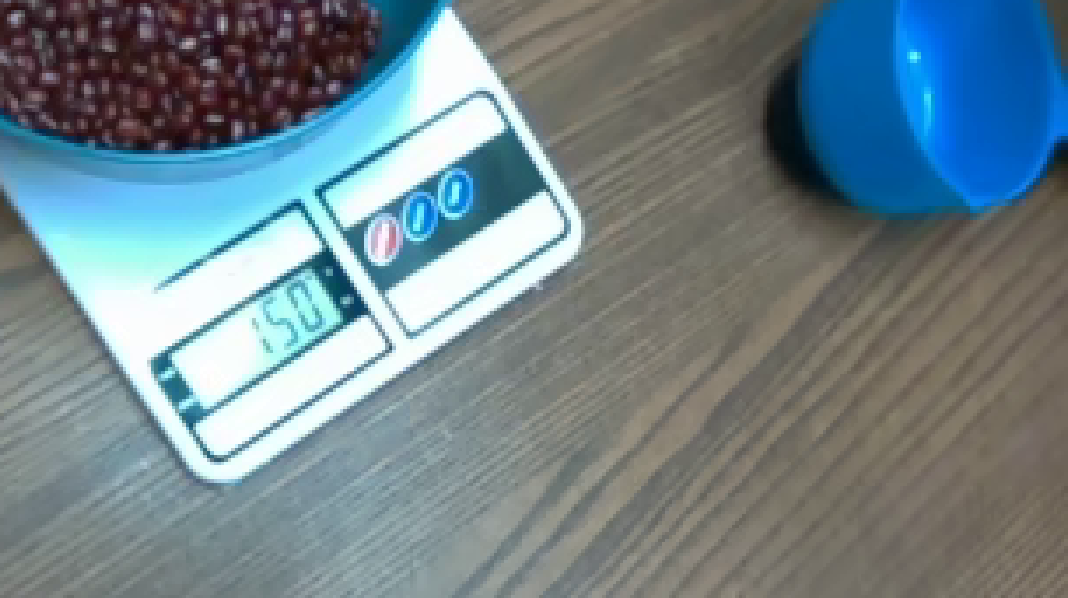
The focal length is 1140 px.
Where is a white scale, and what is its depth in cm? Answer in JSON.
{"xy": [274, 285], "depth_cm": 35.6}
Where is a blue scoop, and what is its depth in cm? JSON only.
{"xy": [943, 47], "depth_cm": 39.6}
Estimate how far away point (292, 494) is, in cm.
36.7
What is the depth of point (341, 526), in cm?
36.9
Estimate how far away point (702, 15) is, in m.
0.41
